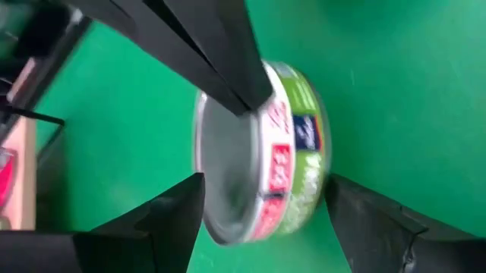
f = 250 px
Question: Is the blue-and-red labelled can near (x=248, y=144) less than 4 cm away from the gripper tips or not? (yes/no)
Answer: Yes.

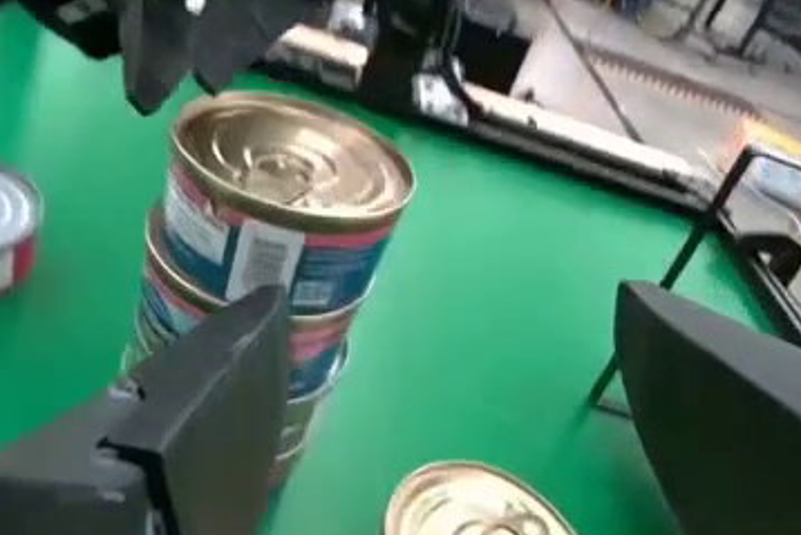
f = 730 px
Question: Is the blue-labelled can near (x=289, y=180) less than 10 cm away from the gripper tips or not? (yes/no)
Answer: No.

